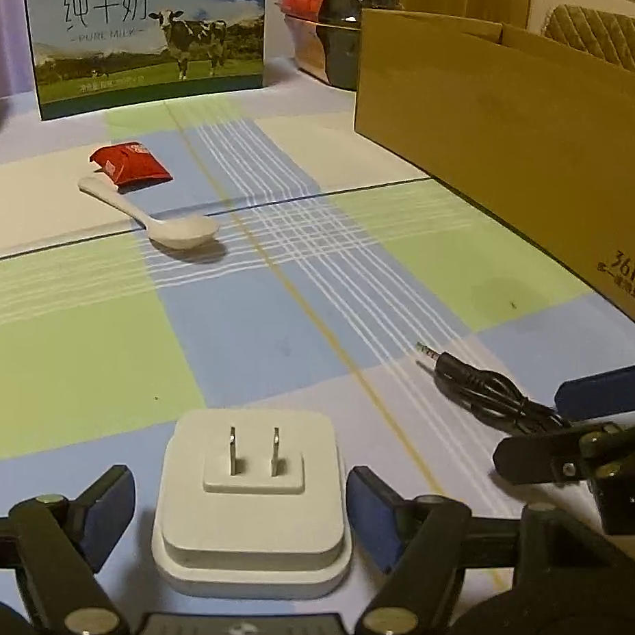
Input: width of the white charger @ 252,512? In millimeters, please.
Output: 55 millimeters
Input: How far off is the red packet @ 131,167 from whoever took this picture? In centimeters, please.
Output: 36.8 centimeters
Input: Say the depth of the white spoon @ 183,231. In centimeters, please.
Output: 30.6 centimeters
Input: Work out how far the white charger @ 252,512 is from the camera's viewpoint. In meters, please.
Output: 0.141 meters
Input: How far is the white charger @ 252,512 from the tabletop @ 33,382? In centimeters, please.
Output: 13.7 centimeters
